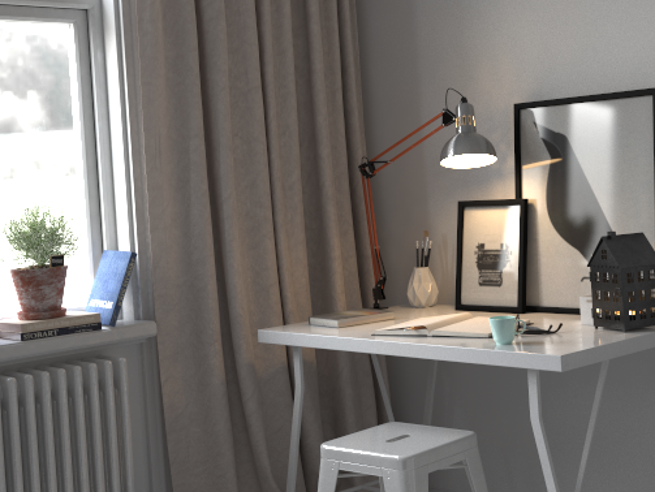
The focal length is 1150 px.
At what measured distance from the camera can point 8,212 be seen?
331 centimetres

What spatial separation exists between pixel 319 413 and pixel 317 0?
1.32 meters

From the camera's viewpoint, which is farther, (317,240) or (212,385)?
(317,240)

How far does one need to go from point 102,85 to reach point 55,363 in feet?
2.73

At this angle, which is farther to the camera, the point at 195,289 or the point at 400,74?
the point at 400,74

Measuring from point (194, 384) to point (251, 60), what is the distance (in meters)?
1.00

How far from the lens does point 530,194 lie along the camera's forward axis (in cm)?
336

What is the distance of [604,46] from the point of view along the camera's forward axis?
3195mm

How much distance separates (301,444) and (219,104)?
1098 mm

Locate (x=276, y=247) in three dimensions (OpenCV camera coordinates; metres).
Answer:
(-0.16, 0.01, 3.62)

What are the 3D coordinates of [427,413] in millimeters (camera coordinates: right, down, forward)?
(324, 537, 3735)

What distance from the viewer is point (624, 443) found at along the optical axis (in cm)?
327

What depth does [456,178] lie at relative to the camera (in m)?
3.66

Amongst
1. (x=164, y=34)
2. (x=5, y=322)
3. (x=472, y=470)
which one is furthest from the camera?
(x=164, y=34)

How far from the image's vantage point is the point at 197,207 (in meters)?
3.43

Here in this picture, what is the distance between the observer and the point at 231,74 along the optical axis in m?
3.55

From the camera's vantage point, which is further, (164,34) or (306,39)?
(306,39)

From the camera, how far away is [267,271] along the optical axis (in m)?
3.58

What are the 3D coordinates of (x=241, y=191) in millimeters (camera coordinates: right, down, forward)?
(-264, -167, 3562)

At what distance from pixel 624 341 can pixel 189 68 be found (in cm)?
151

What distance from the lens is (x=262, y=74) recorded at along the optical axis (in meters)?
3.62

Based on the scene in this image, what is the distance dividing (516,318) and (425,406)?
34.0 inches

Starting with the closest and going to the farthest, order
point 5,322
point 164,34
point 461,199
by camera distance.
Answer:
point 5,322 → point 164,34 → point 461,199
